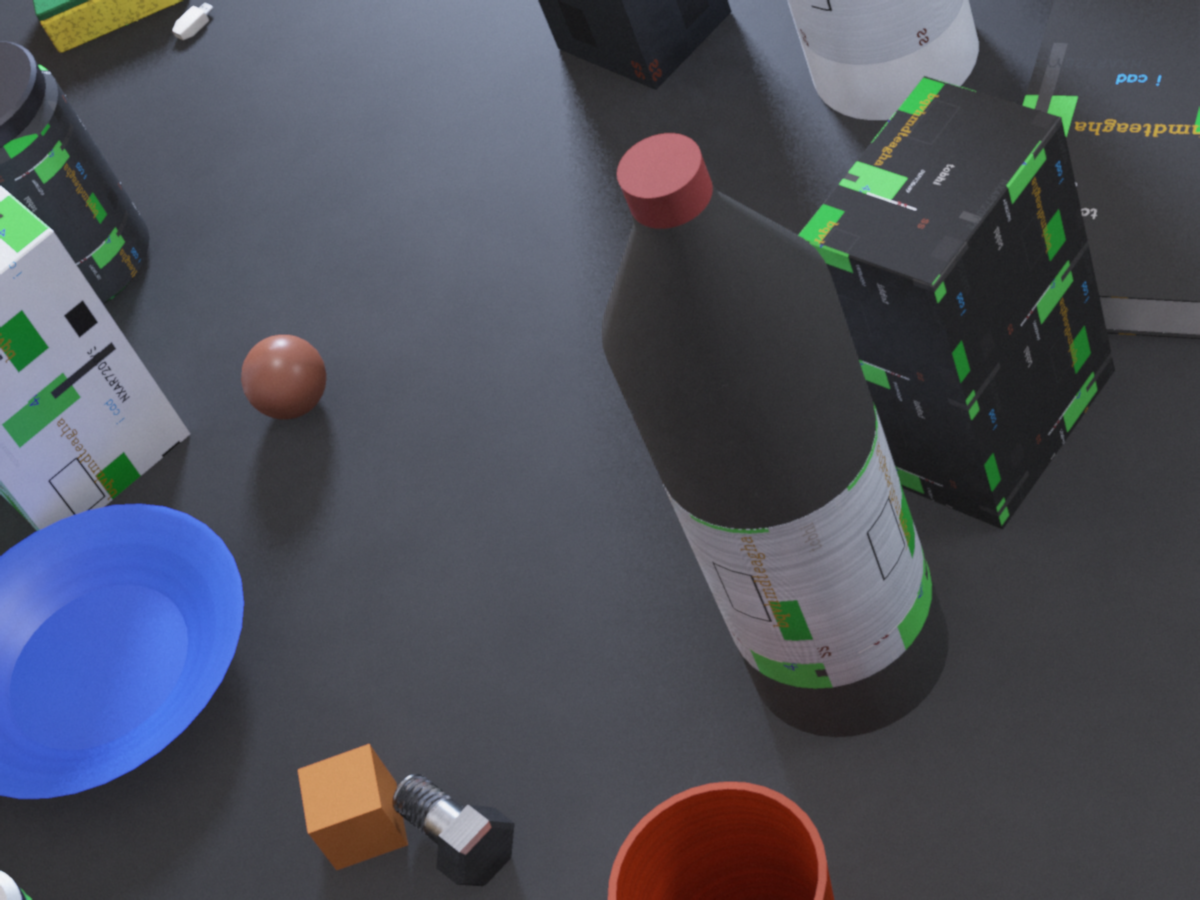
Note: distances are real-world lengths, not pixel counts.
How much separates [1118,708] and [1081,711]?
0.050ft

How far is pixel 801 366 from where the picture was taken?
89.9 cm

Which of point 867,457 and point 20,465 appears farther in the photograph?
point 20,465

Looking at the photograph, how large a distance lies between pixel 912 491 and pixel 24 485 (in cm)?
43.8

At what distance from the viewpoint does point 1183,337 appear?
1.15m

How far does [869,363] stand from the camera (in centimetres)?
106.9

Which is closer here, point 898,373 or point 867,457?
point 867,457

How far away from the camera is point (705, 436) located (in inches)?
35.95

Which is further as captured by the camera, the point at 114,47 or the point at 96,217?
the point at 114,47

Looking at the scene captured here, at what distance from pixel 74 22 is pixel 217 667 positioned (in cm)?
51.1

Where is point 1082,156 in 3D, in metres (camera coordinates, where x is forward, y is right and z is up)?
(1.196, 0.230, 0.140)

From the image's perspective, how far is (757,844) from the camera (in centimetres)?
97.1

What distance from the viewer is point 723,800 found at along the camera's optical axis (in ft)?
3.13

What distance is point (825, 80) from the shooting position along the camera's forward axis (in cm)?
128.7

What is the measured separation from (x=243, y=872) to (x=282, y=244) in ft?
1.27

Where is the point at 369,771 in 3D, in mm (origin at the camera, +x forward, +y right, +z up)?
(1091, -100, -140)

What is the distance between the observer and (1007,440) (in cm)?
108.5
